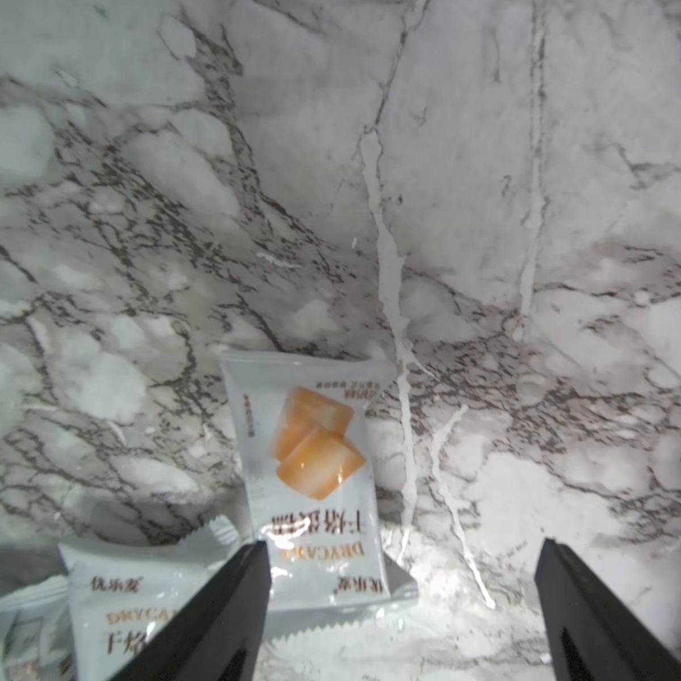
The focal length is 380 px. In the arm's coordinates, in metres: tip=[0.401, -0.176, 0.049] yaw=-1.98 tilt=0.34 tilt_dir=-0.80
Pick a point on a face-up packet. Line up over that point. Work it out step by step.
Face-up packet: at (5, 639)
Where the gripper would land: (381, 478)
Offset right in the picture ≈ -0.117 m
Offset up in the picture ≈ -0.035 m
Picture right, in the arm's axes = (cos(yaw), sin(yaw)) = (cos(-1.98), sin(-1.98)) = (-0.398, -0.917)
Picture up, in the arm's axes = (-sin(yaw), cos(yaw)) = (0.917, -0.398)
Move = offset right × picture right + offset up × picture up = -0.117 × (-0.398, -0.917) + (-0.035) × (0.917, -0.398) = (0.014, 0.121) m
New position = tip + move = (0.401, -0.176) + (0.014, 0.121) = (0.415, -0.055) m
Distance to move = √(0.014² + 0.121²) = 0.122 m
Lined up already (within 0.02 m)? 0.122 ≥ 0.02, so no
